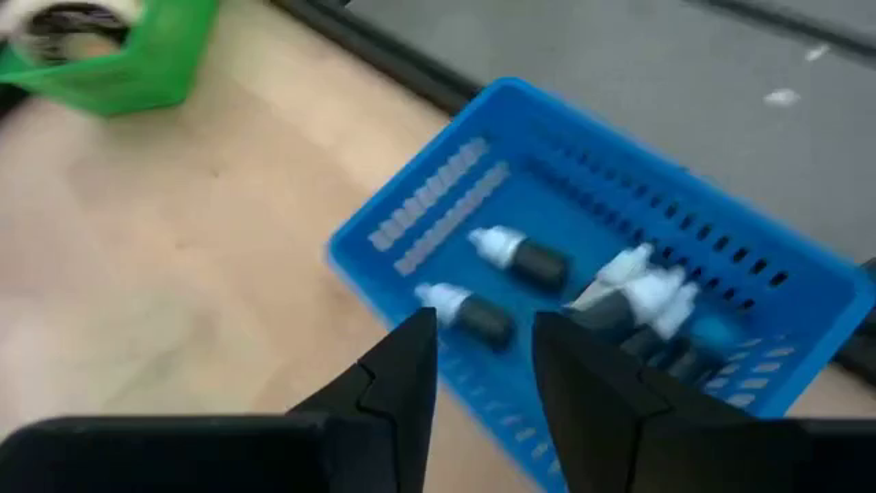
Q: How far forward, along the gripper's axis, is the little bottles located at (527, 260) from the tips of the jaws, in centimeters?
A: Still 8.7 centimeters.
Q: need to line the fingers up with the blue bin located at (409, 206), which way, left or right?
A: Left, that's it.
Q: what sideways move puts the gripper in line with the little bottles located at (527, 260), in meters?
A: Roughly 0.028 meters right for the little bottles located at (527, 260).
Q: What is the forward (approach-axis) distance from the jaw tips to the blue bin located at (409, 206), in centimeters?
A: 9.0 centimeters.
